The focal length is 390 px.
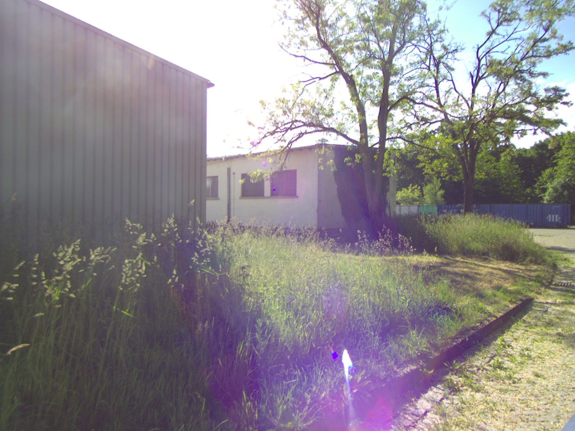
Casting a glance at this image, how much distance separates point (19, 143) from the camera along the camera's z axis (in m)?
6.25

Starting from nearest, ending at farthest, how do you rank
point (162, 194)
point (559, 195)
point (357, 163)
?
point (162, 194), point (357, 163), point (559, 195)

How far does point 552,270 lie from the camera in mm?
11114

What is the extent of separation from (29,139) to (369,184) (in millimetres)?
14441

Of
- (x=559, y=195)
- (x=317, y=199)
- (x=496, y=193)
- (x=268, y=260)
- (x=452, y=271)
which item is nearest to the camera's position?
(x=268, y=260)

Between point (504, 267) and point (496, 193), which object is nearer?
point (504, 267)

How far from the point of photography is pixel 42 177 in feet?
21.5

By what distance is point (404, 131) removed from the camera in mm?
18439

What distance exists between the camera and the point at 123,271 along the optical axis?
480 cm

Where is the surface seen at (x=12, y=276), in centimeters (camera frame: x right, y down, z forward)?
(-282, 61, 395)

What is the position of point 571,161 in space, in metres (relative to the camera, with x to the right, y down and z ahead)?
(37.33, -6.86, 51.75)

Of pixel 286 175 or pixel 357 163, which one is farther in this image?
pixel 357 163

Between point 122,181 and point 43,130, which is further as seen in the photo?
point 122,181

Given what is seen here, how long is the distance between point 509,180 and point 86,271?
7392cm

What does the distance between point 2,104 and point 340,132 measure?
1371 cm

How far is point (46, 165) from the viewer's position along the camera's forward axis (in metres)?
6.58

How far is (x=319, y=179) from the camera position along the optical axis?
19.2 m

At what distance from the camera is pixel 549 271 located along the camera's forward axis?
10753 millimetres

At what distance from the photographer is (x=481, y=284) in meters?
8.40

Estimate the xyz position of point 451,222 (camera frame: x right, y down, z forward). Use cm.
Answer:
(721, 31, 1727)

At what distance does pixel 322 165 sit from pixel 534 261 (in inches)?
314

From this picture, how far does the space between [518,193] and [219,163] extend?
59.5m

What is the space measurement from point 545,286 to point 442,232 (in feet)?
21.9
